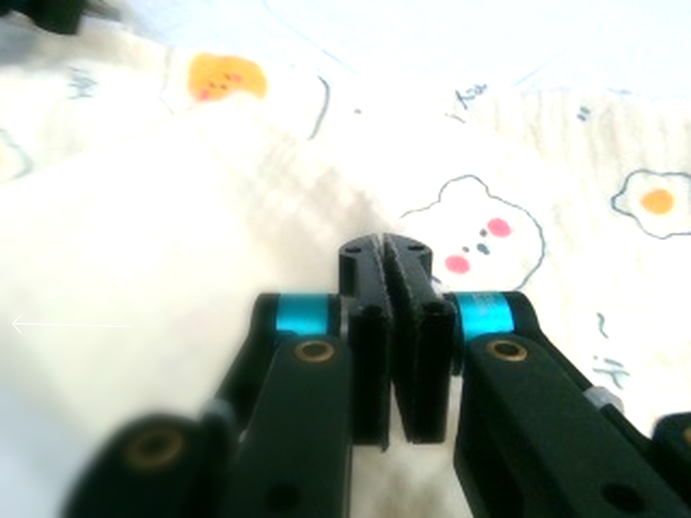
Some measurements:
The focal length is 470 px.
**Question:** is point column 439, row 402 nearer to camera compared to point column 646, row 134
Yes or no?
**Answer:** Yes.

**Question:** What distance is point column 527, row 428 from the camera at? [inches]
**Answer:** 2.2in.

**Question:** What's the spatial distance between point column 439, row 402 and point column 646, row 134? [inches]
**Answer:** 6.9in.

